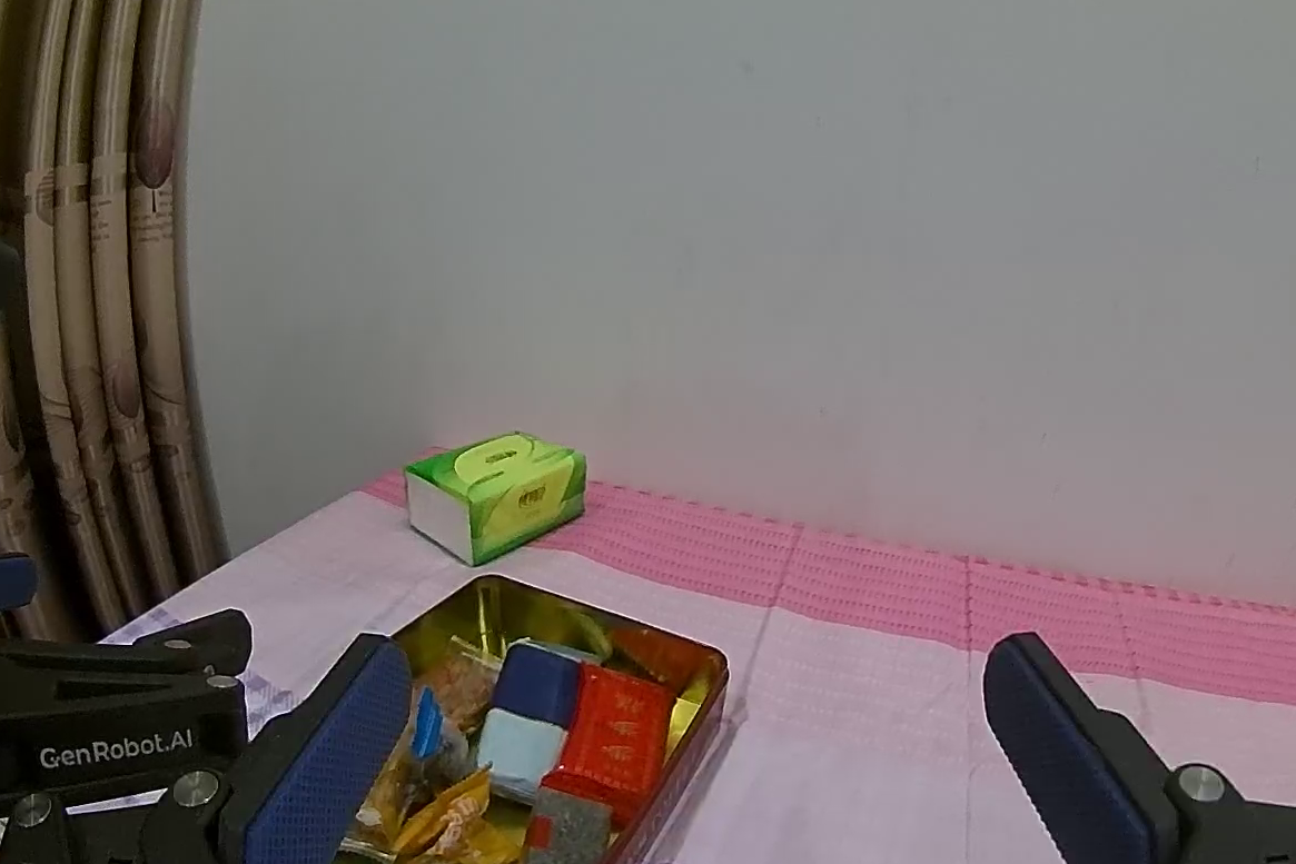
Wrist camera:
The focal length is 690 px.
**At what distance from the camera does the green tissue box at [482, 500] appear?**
509 millimeters.

